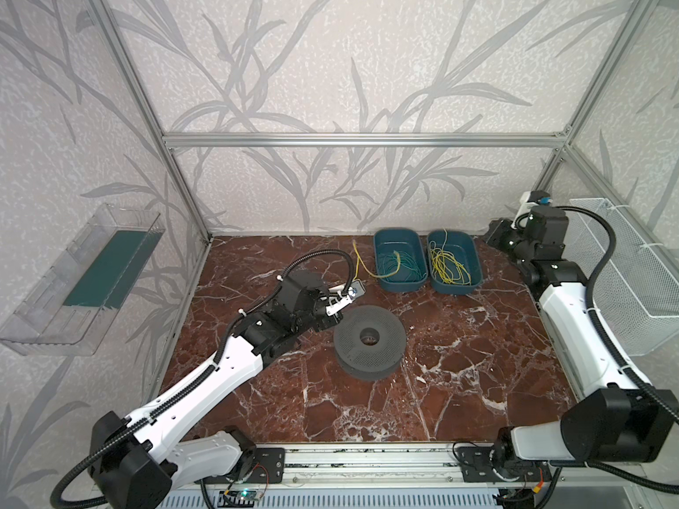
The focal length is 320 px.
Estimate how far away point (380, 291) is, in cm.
107.4
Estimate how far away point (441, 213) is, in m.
1.22
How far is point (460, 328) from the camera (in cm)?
99.1
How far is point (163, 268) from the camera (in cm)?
101.2
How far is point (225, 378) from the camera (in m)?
0.47
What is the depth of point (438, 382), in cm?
88.3
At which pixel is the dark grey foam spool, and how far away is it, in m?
(379, 361), 0.853 m
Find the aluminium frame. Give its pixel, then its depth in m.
(170, 141), 0.960 m
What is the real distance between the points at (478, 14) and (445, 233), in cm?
62.4
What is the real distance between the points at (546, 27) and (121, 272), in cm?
110.1
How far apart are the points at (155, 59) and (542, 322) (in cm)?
130.9
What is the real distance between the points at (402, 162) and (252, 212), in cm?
56.8
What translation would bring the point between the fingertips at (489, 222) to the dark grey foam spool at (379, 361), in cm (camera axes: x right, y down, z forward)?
-26.9, 35.8, 4.9
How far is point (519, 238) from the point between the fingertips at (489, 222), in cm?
14.7
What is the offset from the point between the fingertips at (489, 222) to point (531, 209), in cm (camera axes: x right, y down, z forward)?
-1.1, -0.1, -19.9
